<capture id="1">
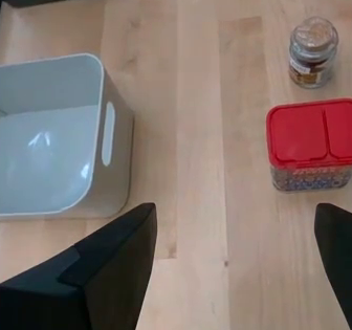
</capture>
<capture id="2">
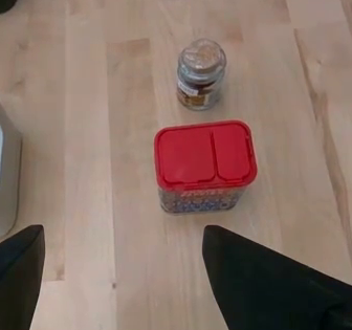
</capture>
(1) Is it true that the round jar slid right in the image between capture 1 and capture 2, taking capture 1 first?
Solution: no
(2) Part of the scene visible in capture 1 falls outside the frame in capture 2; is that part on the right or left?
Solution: left
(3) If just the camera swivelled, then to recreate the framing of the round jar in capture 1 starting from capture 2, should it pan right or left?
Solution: left
